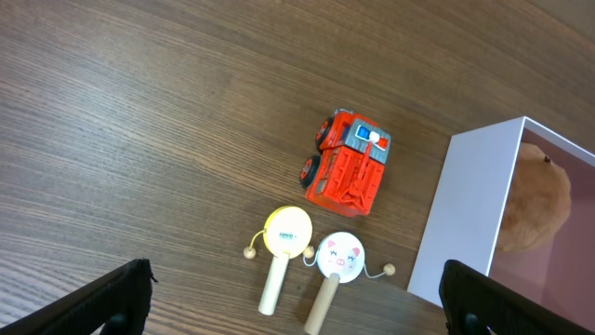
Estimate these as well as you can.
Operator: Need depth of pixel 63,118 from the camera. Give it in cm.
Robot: 25.9
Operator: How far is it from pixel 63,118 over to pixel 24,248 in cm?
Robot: 11.1
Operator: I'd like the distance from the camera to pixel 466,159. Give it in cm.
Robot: 32.2
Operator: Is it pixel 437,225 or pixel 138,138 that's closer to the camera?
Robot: pixel 138,138
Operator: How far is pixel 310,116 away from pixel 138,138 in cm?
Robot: 16.6
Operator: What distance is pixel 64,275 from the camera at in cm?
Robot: 24.7
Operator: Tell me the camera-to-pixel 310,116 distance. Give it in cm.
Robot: 31.9
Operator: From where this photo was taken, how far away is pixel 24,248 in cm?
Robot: 24.2
